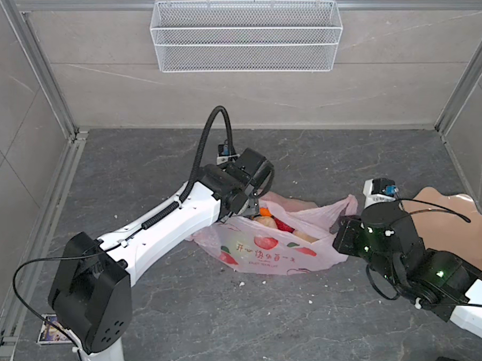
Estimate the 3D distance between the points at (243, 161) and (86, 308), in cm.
33.4
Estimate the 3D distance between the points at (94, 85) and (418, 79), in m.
0.935
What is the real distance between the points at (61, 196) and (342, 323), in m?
0.805
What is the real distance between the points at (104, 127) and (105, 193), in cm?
27.2
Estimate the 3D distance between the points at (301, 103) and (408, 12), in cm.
37.3
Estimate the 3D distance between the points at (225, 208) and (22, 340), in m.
0.585
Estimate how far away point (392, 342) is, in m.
0.831
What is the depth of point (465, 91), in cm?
113.2
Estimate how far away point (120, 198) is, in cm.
106.7
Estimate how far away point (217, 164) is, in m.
1.140
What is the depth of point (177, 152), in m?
1.165
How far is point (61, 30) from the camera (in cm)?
100.8
